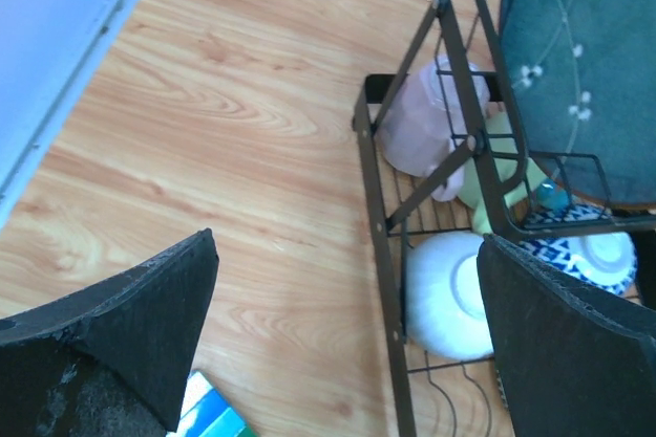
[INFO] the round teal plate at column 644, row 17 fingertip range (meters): 0.228
